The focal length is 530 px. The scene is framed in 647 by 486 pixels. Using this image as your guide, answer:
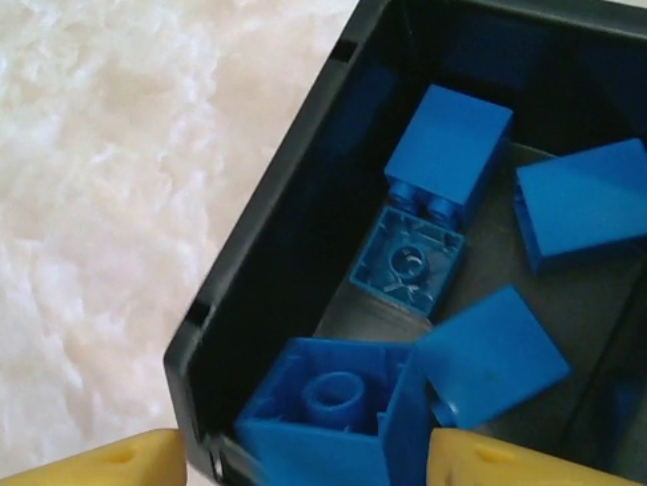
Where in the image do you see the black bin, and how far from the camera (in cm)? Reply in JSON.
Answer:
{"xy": [277, 239], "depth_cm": 16.1}

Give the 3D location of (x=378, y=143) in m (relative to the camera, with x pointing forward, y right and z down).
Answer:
(0.188, 0.020, -0.035)

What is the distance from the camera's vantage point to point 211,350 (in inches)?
6.06

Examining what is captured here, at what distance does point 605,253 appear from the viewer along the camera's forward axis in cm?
17.8

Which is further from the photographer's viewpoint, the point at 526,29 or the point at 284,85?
the point at 284,85

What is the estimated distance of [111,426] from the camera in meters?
0.24

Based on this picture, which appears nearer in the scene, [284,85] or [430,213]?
[430,213]

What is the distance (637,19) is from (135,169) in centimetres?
22.6

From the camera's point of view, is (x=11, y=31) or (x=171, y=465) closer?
(x=171, y=465)

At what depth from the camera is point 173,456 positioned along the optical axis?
8.4 centimetres

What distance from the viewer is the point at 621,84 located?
149 millimetres

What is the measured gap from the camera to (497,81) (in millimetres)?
174

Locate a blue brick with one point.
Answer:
(330, 466)

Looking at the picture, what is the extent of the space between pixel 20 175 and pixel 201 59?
0.416 feet

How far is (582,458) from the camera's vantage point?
14.3cm

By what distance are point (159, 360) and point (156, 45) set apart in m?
0.17

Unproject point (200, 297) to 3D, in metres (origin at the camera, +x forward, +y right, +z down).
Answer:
(0.151, -0.036, 0.016)

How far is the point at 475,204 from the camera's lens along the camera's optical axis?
0.658 ft

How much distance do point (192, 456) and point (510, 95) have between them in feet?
0.54
